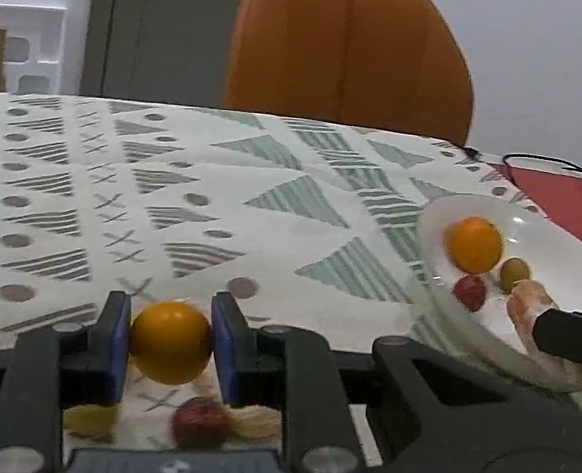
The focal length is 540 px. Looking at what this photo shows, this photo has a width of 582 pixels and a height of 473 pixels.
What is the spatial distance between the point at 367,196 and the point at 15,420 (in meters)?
0.400

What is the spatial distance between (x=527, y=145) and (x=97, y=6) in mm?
1283

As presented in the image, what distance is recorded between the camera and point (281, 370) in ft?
0.333

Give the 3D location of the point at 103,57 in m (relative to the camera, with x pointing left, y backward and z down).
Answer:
(0.585, -1.553, -0.568)

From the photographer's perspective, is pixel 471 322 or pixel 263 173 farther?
pixel 263 173

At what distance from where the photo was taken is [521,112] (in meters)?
1.153

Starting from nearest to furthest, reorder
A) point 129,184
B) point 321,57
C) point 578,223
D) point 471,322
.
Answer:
point 471,322 → point 129,184 → point 578,223 → point 321,57

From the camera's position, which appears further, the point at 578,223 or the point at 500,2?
the point at 500,2

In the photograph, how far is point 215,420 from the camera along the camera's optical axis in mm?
215

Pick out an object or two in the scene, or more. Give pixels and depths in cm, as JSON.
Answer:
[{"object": "red fruit", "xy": [200, 421], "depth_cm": 21.1}, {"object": "yellow fruit", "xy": [87, 419], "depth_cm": 19.8}, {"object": "orange chair", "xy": [348, 50], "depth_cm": 83.9}]

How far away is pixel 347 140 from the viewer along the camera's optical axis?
0.556 metres

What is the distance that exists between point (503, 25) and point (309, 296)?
113.2cm

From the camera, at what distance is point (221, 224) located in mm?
357

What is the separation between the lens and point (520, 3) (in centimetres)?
110.7

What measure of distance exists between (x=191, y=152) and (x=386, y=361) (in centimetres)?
35.8

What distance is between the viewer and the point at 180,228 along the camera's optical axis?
13.13 inches

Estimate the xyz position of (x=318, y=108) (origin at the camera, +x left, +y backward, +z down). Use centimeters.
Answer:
(-4.6, -82.3, -19.8)

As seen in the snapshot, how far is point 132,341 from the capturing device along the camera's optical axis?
0.409 feet
